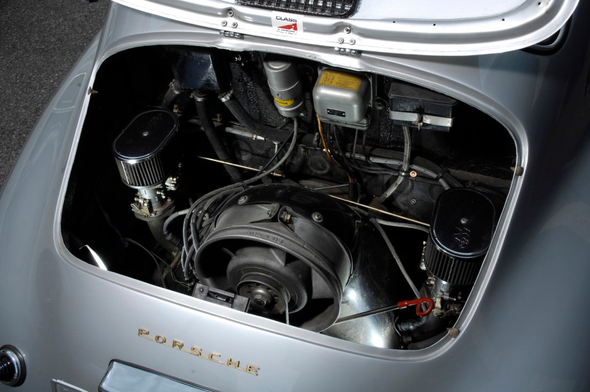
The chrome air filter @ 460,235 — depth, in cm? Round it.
That's 152 centimetres.
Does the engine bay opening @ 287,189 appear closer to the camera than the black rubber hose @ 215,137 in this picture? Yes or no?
yes
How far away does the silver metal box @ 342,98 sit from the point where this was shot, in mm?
Maybe 1559 millimetres.
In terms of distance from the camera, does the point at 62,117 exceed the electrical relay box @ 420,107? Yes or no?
yes
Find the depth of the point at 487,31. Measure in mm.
Approximately 1426 millimetres.
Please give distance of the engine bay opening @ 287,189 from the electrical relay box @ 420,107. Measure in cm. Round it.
I get 28 centimetres.
